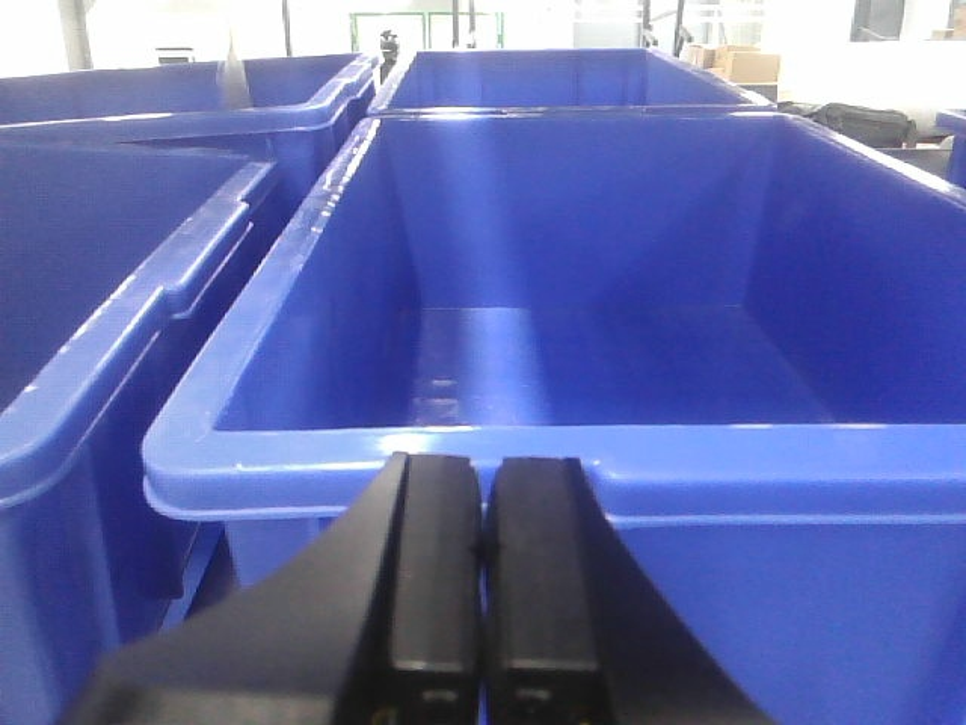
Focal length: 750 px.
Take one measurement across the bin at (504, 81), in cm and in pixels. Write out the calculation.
Actual span ≈ 34.2 cm
Endpoints: (385, 83), (717, 78)
Apparent span = sqrt((717 - 385)^2 + (83 - 78)^2) = 332 px
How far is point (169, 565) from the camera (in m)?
0.31
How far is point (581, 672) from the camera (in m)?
0.07
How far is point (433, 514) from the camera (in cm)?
9.9
